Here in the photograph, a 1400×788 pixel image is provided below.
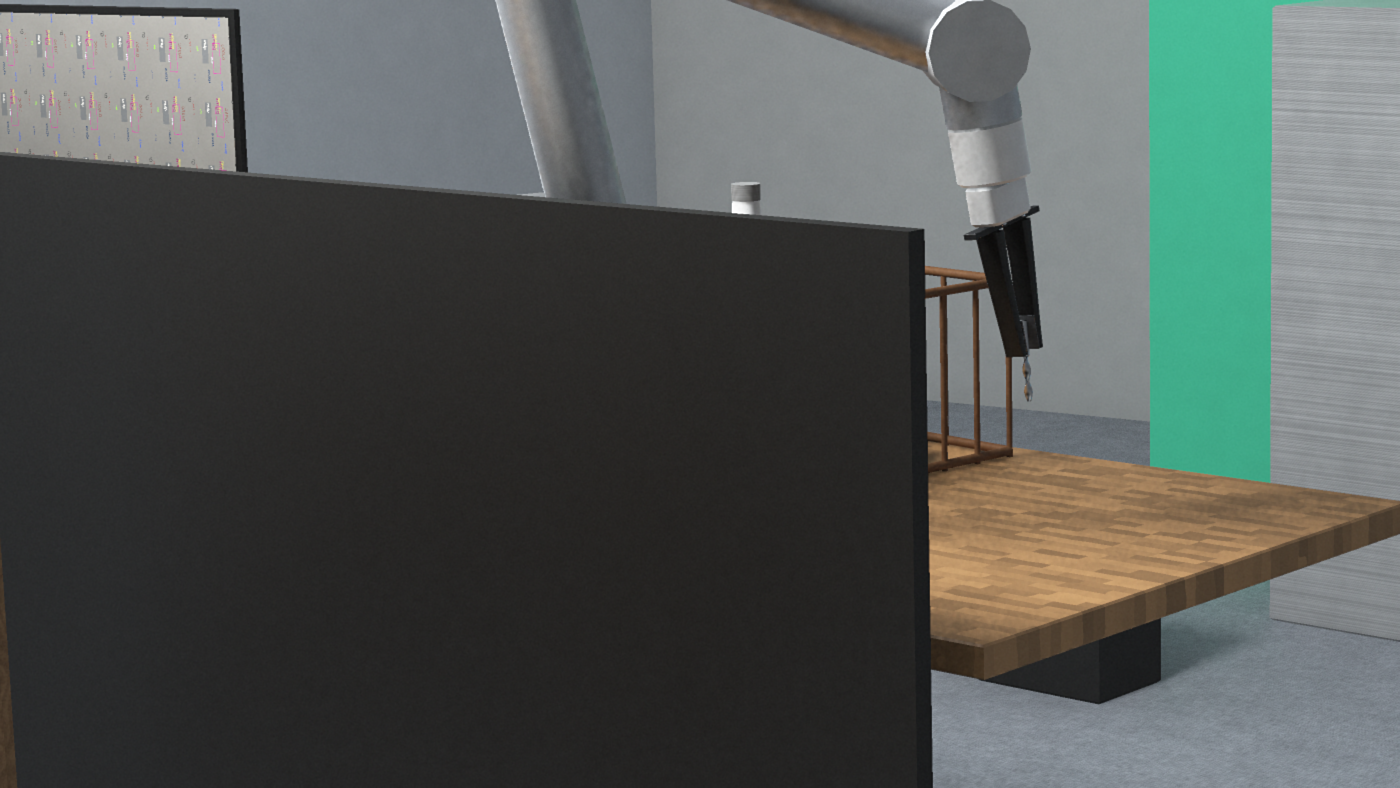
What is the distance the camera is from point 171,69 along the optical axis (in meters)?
3.36

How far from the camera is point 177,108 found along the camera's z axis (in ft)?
11.03

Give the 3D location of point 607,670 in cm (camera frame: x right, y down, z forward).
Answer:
(-8.0, 24.0, 274.8)

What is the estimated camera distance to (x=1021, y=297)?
9.792 ft

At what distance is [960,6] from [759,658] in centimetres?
64.6

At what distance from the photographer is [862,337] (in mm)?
2495

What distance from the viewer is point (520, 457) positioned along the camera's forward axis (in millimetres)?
2782

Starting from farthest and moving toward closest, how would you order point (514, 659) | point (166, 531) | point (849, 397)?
point (166, 531) → point (514, 659) → point (849, 397)

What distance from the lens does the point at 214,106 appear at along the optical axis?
332.4cm

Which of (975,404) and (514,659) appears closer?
(514,659)

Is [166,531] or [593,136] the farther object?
[166,531]

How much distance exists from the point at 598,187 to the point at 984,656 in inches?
23.66

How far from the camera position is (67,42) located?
3454 mm

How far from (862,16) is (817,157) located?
4.29 meters

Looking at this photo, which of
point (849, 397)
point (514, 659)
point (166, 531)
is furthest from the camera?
point (166, 531)

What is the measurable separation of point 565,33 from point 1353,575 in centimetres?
247.7

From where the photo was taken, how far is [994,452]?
332.4cm

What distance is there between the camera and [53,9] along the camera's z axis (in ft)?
11.35

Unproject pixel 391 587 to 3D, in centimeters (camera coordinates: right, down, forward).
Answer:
(-28.5, 17.9, 292.7)

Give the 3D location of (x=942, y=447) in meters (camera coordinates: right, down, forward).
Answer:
(0.251, 0.055, 3.277)

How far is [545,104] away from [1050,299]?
4.09 m

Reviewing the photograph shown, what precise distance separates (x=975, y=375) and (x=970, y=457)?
0.09 m
